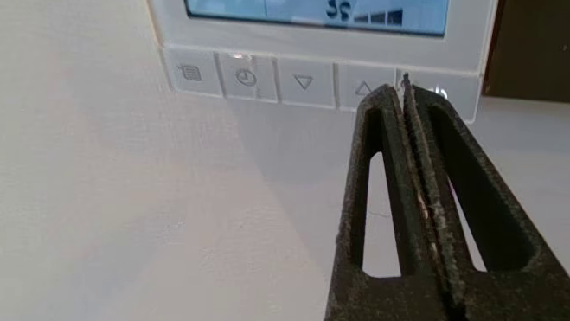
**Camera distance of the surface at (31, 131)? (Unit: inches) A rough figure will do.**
9 in.

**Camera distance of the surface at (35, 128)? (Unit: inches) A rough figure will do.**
9 in.

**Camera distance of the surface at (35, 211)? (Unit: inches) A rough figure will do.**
11 in.

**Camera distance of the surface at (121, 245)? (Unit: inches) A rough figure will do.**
11 in.

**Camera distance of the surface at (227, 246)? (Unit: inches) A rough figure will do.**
10 in.

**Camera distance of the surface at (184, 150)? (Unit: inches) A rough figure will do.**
9 in.

